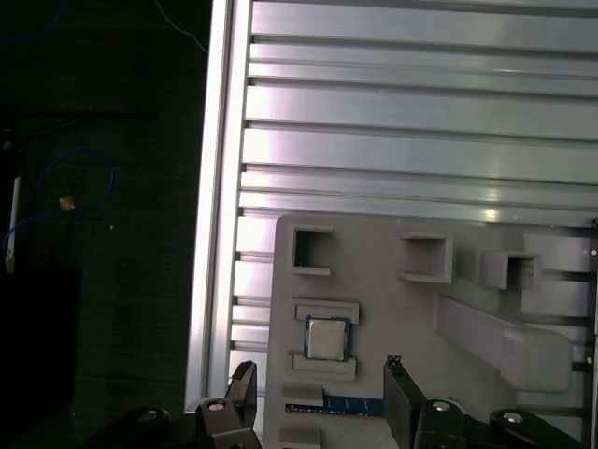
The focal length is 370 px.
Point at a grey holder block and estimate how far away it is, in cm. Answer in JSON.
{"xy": [316, 308], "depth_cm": 31.5}
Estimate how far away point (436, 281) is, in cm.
28.3
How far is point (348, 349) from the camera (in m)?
0.312
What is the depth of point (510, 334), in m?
0.192
